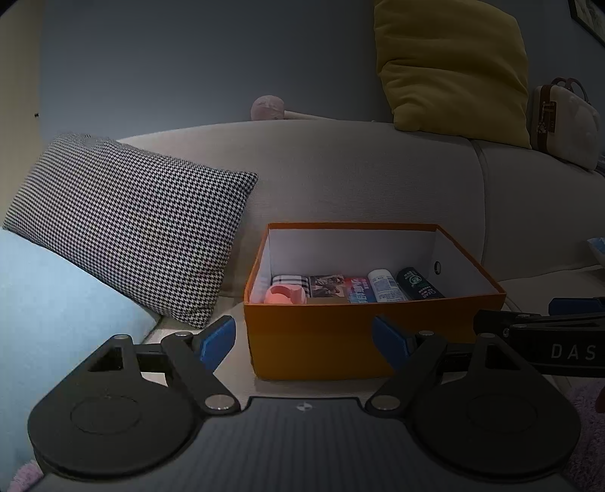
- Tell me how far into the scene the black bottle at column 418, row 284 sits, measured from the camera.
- The camera's distance to the black bottle at column 418, row 284 comes out to 41cm.
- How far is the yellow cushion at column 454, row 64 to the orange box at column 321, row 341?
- The distance of the yellow cushion at column 454, row 64 from the orange box at column 321, row 341 is about 63cm.
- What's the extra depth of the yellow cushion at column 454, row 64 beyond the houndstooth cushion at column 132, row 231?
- The difference in camera distance, the yellow cushion at column 454, row 64 minus the houndstooth cushion at column 132, row 231, is 10cm.
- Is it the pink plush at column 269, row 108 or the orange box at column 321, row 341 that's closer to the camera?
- The nearer to the camera, of the pink plush at column 269, row 108 and the orange box at column 321, row 341, is the orange box.
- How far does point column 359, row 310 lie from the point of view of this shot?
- Point column 359, row 310 lies at roughly 25cm from the camera.
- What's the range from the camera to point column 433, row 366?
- The distance from the camera to point column 433, row 366 is 7cm.
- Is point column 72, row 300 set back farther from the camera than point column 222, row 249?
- no
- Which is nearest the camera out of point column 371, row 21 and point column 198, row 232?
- From the camera's viewpoint, the closer of point column 371, row 21 and point column 198, row 232 is point column 198, row 232.
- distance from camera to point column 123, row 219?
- The z-distance from the camera to point column 123, row 219 is 36cm.
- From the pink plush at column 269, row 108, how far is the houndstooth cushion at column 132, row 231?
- The actual distance between the pink plush at column 269, row 108 and the houndstooth cushion at column 132, row 231 is close to 46cm.
